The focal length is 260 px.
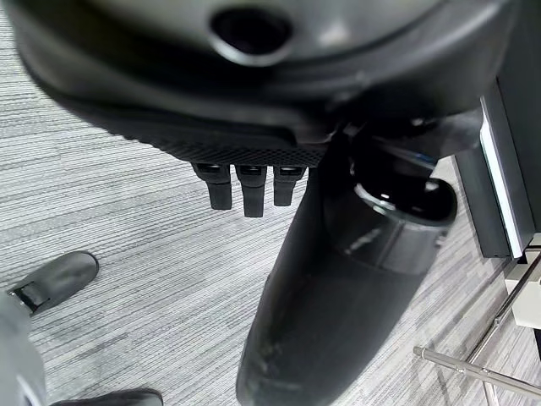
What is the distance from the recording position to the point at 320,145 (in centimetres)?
7.0

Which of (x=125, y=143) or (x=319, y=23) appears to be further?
(x=125, y=143)

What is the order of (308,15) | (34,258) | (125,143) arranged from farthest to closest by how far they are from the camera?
(125,143) → (34,258) → (308,15)

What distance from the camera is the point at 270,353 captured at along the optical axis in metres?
0.077

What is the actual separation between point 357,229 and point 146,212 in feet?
1.858

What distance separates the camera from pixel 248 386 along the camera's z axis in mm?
87

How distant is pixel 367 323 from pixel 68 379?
2.038 feet

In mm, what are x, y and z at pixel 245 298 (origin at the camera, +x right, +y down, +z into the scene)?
(-93, 207, 629)

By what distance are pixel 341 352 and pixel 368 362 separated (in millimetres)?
12

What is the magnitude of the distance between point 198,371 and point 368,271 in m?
0.635

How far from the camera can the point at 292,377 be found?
7.6 centimetres

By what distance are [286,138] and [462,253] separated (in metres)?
1.456

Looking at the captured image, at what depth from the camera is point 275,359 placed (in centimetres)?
7.6

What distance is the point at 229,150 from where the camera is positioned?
0.261 feet

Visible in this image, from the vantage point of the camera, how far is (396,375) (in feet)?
2.903

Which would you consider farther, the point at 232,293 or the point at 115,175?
the point at 232,293

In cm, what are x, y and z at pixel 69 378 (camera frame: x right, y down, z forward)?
(-38.3, 29.5, 45.5)

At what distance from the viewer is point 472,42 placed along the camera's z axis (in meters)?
0.044

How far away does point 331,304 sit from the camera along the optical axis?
0.214 feet

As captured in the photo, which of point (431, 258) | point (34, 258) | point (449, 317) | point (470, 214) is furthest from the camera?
point (470, 214)

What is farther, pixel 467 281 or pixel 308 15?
pixel 467 281

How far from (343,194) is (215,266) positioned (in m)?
0.579

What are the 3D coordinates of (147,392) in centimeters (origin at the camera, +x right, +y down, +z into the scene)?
(-26.7, 35.2, 50.5)
